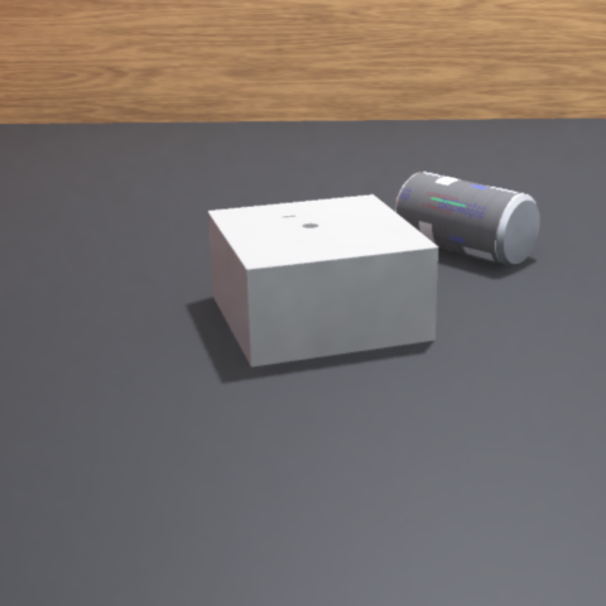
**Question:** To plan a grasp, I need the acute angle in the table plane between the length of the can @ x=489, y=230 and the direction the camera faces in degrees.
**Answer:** 45

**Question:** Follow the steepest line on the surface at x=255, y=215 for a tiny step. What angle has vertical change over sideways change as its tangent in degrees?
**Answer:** 0

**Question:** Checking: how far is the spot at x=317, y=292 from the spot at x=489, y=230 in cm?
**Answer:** 22

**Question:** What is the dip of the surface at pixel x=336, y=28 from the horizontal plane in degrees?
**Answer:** 90

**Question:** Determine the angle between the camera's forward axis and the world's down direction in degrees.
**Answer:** 68

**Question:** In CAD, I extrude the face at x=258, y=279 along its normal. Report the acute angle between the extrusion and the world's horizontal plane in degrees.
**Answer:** 0

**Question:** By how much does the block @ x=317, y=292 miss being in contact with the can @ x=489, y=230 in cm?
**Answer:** 7

